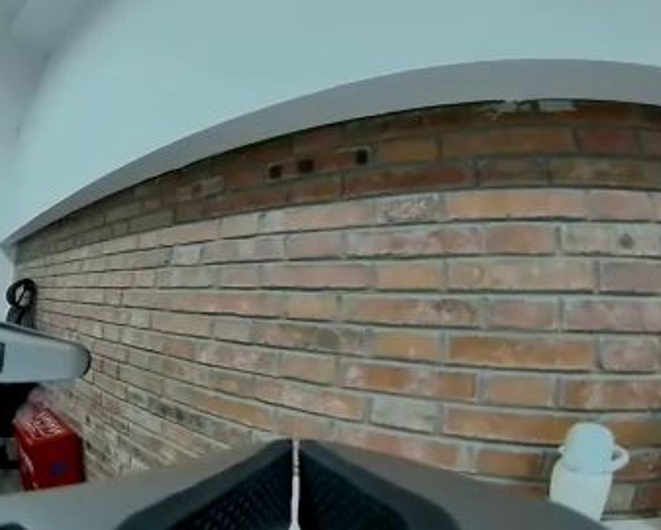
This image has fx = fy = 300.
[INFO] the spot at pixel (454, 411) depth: 0.420 metres.
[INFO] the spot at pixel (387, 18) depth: 0.408 metres.
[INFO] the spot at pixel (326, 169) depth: 0.574 metres.
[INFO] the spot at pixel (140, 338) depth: 0.717 metres.
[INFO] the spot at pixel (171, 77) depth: 0.599 metres.
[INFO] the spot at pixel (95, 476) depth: 0.749 metres.
